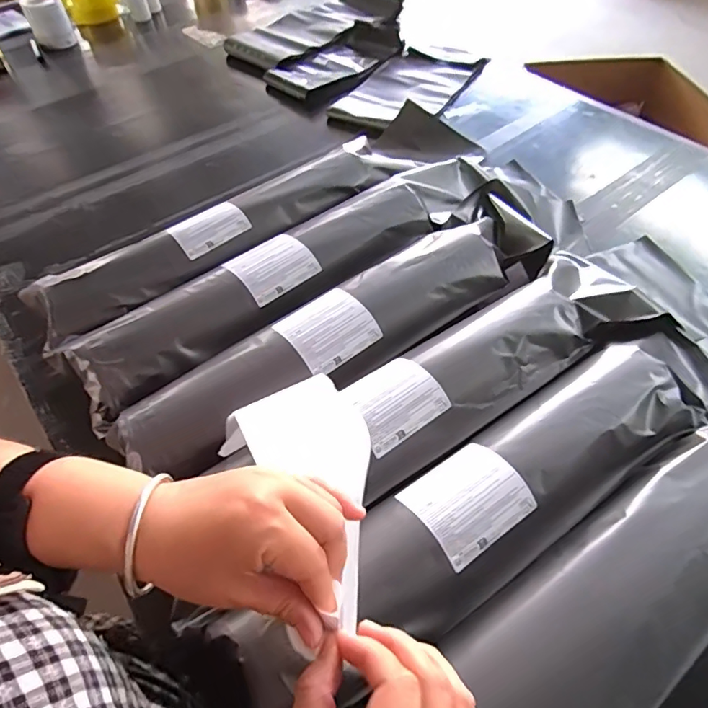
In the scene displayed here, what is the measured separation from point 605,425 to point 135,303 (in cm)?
56.9

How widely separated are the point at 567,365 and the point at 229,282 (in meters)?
0.427

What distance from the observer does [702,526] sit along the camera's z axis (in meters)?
0.431

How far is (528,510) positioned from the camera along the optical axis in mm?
458

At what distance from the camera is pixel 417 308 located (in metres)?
0.634

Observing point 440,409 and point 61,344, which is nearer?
point 440,409

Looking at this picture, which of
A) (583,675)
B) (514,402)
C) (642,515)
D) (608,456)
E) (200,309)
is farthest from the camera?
(200,309)

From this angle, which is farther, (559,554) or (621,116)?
(621,116)

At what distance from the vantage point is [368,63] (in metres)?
1.241

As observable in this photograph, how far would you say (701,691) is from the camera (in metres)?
0.453

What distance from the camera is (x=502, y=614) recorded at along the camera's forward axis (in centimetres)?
41.5

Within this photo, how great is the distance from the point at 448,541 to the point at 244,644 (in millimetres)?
182

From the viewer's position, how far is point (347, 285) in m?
0.650

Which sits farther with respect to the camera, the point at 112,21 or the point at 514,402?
the point at 112,21

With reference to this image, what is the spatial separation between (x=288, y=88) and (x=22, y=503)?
1.135 meters

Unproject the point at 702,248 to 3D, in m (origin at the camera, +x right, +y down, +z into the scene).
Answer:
(0.568, -0.172, 0.817)

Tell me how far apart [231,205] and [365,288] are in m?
0.247

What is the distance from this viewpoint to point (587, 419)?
506 mm

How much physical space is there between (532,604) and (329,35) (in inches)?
55.40

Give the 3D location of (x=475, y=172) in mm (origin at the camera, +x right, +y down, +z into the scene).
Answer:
(221, -330, 911)

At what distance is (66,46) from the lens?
4.801 ft

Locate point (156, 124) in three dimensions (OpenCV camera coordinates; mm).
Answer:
(-441, -512, 1118)

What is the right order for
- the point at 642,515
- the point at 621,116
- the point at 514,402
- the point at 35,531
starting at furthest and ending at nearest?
the point at 621,116 > the point at 514,402 > the point at 642,515 > the point at 35,531
